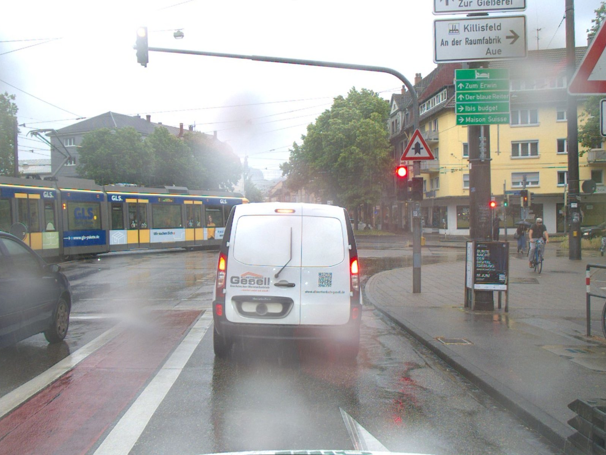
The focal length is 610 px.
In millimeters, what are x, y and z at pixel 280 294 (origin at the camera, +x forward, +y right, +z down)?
(6824, -247, 706)

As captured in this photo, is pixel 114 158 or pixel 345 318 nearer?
pixel 345 318

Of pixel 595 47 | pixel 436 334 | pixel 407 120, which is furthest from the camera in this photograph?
pixel 407 120

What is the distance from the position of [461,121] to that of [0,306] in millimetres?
8359

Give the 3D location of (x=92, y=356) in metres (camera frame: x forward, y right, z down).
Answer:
(7.27, -2.52, 1.46)

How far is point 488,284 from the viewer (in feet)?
38.3

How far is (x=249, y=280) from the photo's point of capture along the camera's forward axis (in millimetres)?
6841

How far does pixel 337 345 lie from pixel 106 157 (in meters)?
72.9

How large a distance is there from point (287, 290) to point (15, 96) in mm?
78992

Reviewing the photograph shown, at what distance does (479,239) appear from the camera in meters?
11.8

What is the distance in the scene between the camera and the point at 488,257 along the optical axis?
11.7 metres

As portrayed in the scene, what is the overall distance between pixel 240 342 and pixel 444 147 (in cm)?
662

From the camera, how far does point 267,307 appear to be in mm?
6788

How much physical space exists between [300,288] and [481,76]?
669 cm

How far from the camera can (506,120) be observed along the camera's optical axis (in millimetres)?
11475

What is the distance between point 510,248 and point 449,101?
293 cm

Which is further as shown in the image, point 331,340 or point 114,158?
point 114,158

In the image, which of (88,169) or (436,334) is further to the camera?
(88,169)

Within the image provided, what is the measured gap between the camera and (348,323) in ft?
22.4

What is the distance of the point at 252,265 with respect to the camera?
684 cm

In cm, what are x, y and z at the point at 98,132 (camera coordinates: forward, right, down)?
(7759, -2618, -1150)

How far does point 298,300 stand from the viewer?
268 inches

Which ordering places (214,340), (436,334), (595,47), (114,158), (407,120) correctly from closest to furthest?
(595,47) → (214,340) → (436,334) → (407,120) → (114,158)
